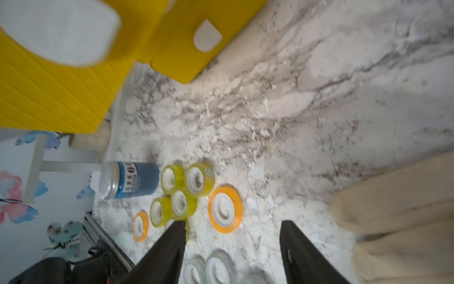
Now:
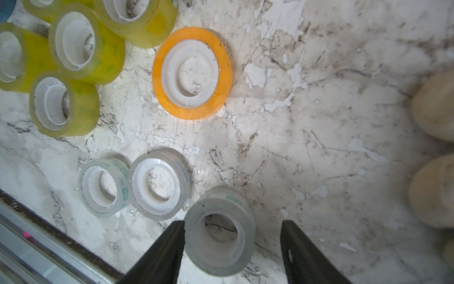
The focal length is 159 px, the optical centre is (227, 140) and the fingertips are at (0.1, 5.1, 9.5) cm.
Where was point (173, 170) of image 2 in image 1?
[224, 265]
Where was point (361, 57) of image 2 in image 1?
[298, 186]
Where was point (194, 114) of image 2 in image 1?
[229, 229]
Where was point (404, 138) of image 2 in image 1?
[340, 231]
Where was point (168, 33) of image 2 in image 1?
[212, 188]
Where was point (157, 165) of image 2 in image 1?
[217, 262]
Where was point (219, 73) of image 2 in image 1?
[234, 206]
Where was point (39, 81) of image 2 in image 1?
[167, 221]
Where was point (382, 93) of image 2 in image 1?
[316, 205]
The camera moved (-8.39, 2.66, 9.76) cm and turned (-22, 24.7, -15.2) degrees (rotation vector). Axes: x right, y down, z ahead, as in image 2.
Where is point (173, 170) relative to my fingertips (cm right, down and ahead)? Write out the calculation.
In image 1: (224, 265)
Lens distortion: small
With the camera's turn undone = (224, 265) rotated by (22, -24.7, 15.2) degrees = (134, 183)
Disparity in x = 134 - 173 = -39 px
Pixels from centre = 134 - 227 = -93 px
Depth = (focal length · move right - pixels from centre · move ahead) / disparity = (159 · (-8.39) - (-93) · 9.76) / (-39) = (-1334.01 - (-907.68)) / (-39) = -426.33 / (-39) = 10.9 cm
Right of the camera = (x - centre x) · depth / focal length = (173 - 227) · 10.9 / 159 = -3.7 cm
Down from the camera = (y - centre y) · depth / focal length = (170 - 140) · 10.9 / 159 = 2.1 cm
Offset = (right, down, depth) - fingertips = (-3.7, 2.1, 10.9) - (0.1, 5.1, 9.5) = (-3.8, -3.0, 1.4) cm
Between the fingers? no
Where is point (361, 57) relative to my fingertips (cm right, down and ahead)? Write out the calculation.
In image 1: (298, 186)
Lens distortion: small
With the camera's turn undone = (298, 186) rotated by (22, -24.7, 15.2) degrees = (219, 129)
Disparity in x = 219 - 361 = -142 px
Pixels from centre = 219 - 227 = -8 px
Depth = (focal length · move right - pixels from centre · move ahead) / disparity = (159 · (-8.39) - (-8) · 9.76) / (-142) = (-1334.01 - (-78.08)) / (-142) = -1255.93 / (-142) = 8.8 cm
Right of the camera ≈ 7.4 cm
Down from the camera ≈ -4.3 cm
Offset = (right, down, depth) - fingertips = (7.4, -4.3, 8.8) - (0.1, 5.1, 9.5) = (7.3, -9.4, -0.7) cm
Between the fingers? no
